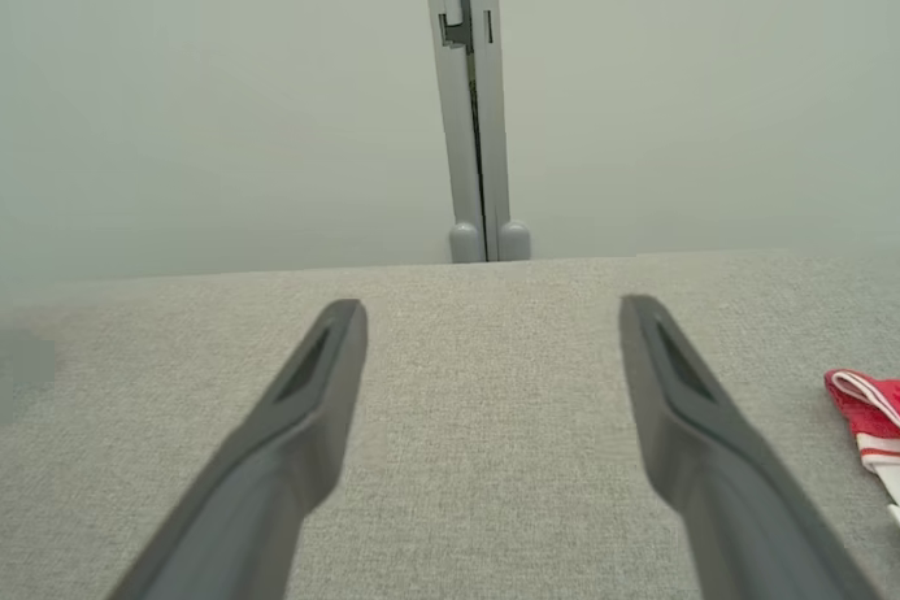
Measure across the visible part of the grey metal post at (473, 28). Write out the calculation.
Real size ≈ 7.7 cm
Edge pixels: (433, 33), (500, 26)
Size in the image = sqrt((500 - 433)^2 + (33 - 26)^2) = 67 px
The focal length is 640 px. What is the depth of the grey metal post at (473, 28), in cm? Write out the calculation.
Distance = focal length * real size / size in the image = 640 * 7.7 / 67 = 73.6 cm
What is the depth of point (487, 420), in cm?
33.4
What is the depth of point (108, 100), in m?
0.80
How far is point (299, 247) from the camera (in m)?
0.89
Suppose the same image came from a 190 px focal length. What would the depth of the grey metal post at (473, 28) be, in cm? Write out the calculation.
Distance = focal length * real size / size in the image = 190 * 7.7 / 67 = 21.8 cm
